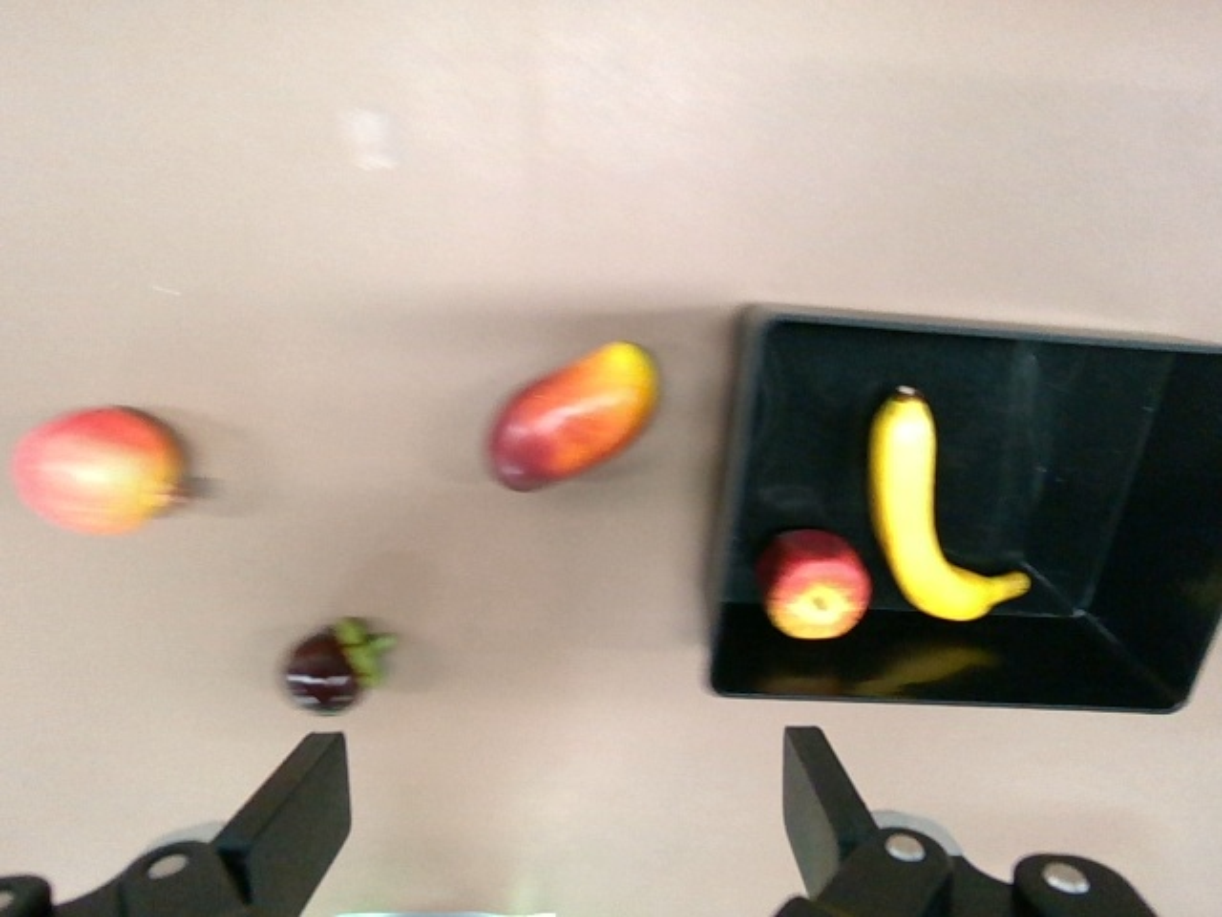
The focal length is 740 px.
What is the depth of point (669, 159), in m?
0.441
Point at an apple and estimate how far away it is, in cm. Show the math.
Location: (812, 574)
Endpoints: (801, 529), (829, 637)
Size in pixels = √((829 - 801)² + (637 - 529)²) = 112 px
Physical size ≈ 7.3 cm
Depth = focal length × physical size / size in pixels = 740 × 7.3 / 112 = 48.2 cm
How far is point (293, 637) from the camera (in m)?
0.555
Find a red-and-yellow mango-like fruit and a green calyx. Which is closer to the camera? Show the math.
Red-and-yellow mango-like fruit: at (579, 415), depth ≈ 44.0 cm
Green calyx: at (363, 648), depth ≈ 53.1 cm
Compare the depths: 44.0 < 53.1
Closer to the camera: red-and-yellow mango-like fruit
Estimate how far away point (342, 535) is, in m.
0.524
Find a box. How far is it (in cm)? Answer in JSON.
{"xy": [1079, 440], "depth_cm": 51.5}
